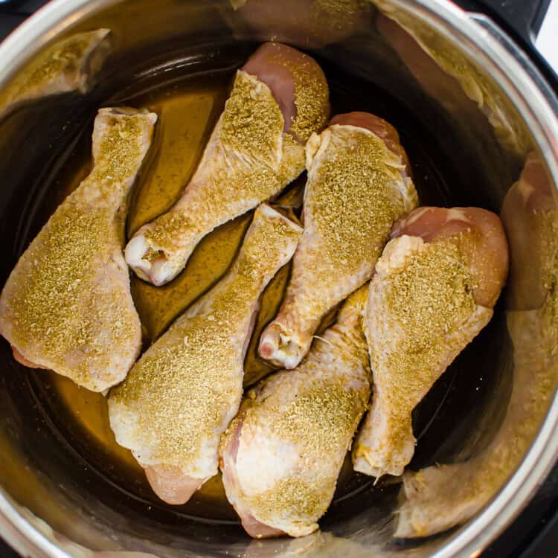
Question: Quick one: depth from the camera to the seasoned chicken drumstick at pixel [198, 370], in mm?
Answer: The seasoned chicken drumstick at pixel [198, 370] sits about 367 mm away.

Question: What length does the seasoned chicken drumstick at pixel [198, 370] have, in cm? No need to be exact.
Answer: Probably 13 cm.

